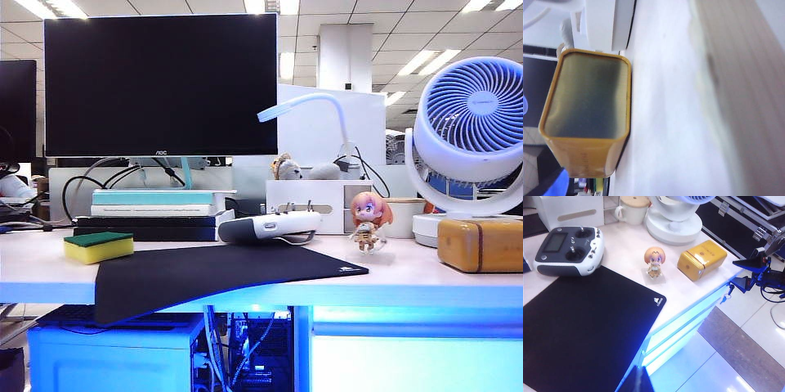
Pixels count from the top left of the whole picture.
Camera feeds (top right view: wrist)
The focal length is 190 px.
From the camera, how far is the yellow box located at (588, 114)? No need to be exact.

0.13 m

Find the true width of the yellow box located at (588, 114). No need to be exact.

0.06 m

